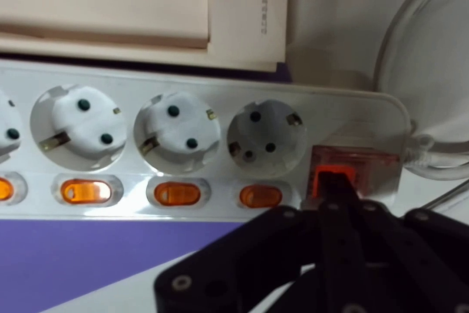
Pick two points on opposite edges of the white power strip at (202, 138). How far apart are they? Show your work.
Physical size ≈ 7.2 cm
Edge pixels: (201, 220), (203, 78)
Size in pixels = sqrt((203 - 201)^2 + (220 - 78)^2) = 142 px
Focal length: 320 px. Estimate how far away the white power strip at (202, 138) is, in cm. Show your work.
Depth = focal length * physical size / size in pixels = 320 * 7.2 / 142 = 16.2 cm
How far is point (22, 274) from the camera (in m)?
0.197
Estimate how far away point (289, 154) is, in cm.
17.1
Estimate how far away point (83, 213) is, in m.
0.156
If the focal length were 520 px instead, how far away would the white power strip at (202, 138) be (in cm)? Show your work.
Depth = focal length * physical size / size in pixels = 520 * 7.2 / 142 = 26.4 cm
